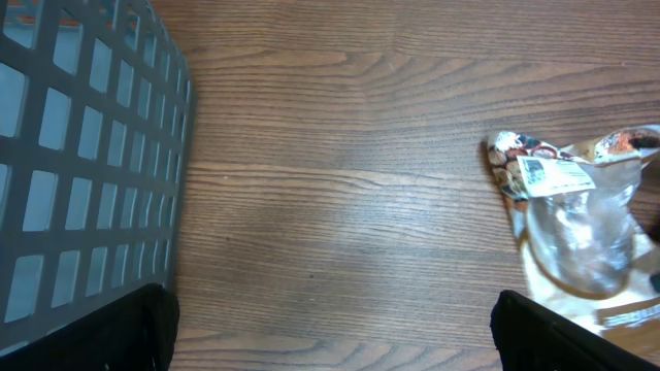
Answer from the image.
[INFO] left or right the packet: right
[INFO] the packet camera depth: 0.320 meters
